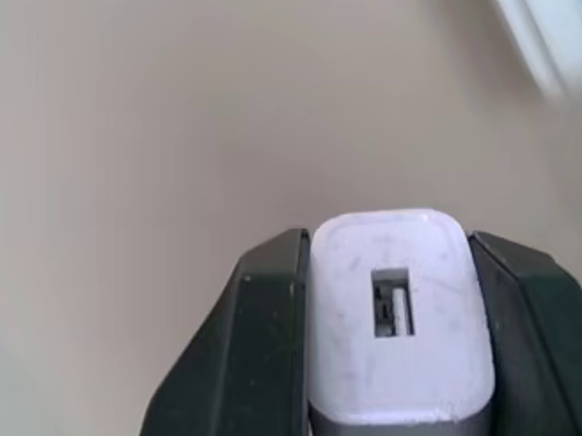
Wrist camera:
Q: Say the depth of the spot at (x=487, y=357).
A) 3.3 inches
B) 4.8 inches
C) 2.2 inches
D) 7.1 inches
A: A) 3.3 inches
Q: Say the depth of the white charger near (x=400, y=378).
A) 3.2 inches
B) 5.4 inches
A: A) 3.2 inches
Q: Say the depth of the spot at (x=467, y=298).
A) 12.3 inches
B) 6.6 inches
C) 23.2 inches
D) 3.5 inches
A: D) 3.5 inches
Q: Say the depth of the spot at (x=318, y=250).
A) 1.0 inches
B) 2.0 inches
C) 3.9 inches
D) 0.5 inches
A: C) 3.9 inches
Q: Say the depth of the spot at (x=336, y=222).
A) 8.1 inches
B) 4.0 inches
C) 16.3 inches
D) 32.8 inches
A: B) 4.0 inches
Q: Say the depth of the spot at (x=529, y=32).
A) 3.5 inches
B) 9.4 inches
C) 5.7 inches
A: C) 5.7 inches
